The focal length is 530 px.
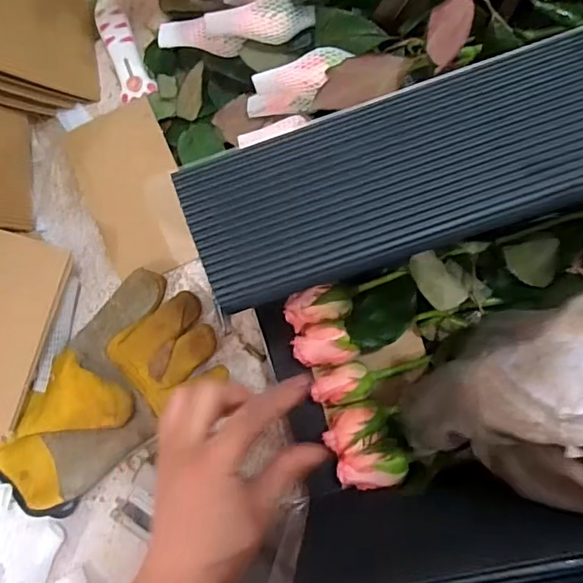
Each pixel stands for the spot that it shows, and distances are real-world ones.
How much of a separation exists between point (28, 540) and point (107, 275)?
208 mm

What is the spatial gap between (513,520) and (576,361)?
0.519 ft

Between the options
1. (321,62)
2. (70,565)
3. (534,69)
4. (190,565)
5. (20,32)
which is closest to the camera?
(534,69)

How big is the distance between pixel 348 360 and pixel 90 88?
1.010 ft

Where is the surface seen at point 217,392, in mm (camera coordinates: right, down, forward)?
(-45, 59, 316)

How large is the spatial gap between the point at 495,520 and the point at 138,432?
0.240 m

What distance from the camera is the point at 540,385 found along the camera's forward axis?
20.6cm

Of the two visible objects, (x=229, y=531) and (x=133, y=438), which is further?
(x=133, y=438)

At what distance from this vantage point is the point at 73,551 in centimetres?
40.5

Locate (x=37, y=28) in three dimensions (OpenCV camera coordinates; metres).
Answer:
(-0.198, -0.205, 0.381)

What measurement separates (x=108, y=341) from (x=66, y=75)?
216 mm

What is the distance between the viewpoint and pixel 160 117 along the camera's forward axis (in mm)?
416

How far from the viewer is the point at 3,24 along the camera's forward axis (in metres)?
0.353

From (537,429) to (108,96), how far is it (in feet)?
1.294

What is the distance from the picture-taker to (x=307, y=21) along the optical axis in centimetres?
35.5

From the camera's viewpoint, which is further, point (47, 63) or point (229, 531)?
point (47, 63)

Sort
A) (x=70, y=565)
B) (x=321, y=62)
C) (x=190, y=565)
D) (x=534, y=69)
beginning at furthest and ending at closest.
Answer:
(x=70, y=565) > (x=321, y=62) > (x=190, y=565) > (x=534, y=69)

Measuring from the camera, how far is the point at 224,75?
1.295ft

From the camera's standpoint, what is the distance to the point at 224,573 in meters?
0.293

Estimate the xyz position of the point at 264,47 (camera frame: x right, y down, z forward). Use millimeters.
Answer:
(-19, -175, 366)

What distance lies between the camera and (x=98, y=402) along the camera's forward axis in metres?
0.380

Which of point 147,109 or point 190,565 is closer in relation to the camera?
point 190,565

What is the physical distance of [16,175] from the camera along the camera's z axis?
1.311ft
